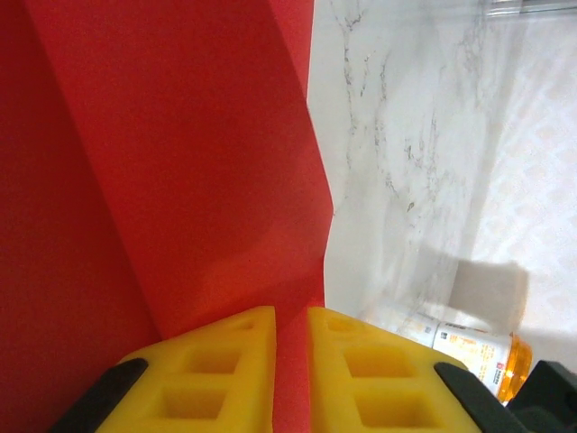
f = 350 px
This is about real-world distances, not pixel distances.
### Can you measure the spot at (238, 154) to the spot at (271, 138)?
13 millimetres

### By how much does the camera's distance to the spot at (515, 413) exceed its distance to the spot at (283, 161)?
34 millimetres

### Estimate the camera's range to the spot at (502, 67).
526 millimetres

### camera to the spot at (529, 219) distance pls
583 millimetres

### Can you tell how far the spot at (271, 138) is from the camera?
86 millimetres

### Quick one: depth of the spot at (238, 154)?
77 millimetres

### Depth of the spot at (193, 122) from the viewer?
66 millimetres

